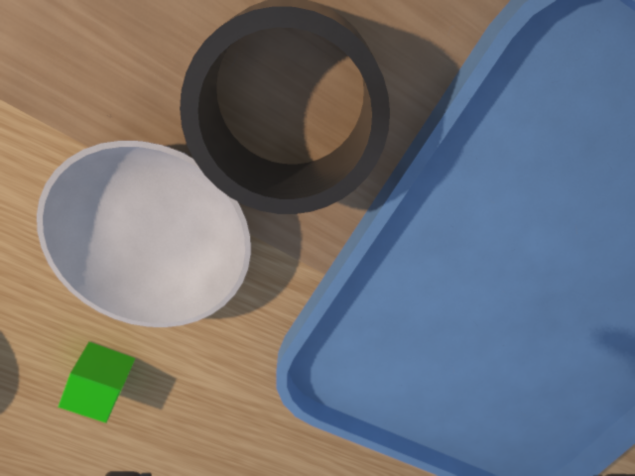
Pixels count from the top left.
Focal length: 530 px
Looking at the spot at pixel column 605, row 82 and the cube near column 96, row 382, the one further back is the cube near column 96, row 382.
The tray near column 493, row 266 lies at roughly 12.6 in from the camera.
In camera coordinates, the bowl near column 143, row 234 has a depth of 12.2 in.
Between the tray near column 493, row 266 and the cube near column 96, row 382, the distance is 9.9 in.
